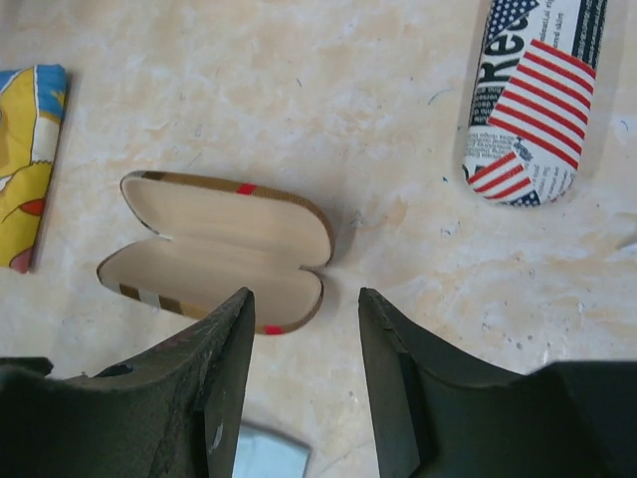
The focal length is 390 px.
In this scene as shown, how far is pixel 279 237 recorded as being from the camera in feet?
0.877

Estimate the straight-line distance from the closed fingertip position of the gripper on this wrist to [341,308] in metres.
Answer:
0.114

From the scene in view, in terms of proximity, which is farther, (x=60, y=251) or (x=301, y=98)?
(x=60, y=251)

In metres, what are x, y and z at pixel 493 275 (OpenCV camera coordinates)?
(0.105, 0.020, 0.233)

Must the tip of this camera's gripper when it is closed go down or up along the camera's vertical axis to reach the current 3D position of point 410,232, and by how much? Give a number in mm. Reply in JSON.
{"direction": "up", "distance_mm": 26}

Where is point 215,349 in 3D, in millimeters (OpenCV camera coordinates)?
(-24, 24, 89)

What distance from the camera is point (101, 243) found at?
1.087ft

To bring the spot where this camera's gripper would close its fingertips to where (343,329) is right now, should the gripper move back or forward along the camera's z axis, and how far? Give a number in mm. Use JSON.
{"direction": "forward", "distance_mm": 107}

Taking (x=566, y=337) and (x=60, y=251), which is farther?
(x=60, y=251)

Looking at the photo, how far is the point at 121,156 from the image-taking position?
0.339m

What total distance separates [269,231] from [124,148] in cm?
16.9

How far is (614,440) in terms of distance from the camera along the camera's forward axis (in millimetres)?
31

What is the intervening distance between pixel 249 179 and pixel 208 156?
4.4cm

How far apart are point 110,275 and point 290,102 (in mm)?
177

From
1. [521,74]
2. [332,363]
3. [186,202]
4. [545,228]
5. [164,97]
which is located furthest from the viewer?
[164,97]

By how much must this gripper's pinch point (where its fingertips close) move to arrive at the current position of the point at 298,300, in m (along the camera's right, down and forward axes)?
(-0.009, 0.016, 0.092)

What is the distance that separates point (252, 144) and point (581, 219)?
0.225 m

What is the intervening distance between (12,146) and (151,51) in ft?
0.505

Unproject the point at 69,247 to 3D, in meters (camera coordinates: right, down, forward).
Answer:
(-0.221, 0.005, 0.342)

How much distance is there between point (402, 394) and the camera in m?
0.081

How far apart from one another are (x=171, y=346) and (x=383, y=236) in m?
0.186

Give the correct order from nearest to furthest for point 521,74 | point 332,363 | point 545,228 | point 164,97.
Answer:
point 521,74
point 545,228
point 332,363
point 164,97

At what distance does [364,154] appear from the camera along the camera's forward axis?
26.9 cm

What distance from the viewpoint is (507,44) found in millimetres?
212

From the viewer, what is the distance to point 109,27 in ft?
1.206

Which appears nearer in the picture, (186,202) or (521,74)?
(521,74)

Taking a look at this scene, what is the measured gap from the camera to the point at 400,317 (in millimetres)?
111
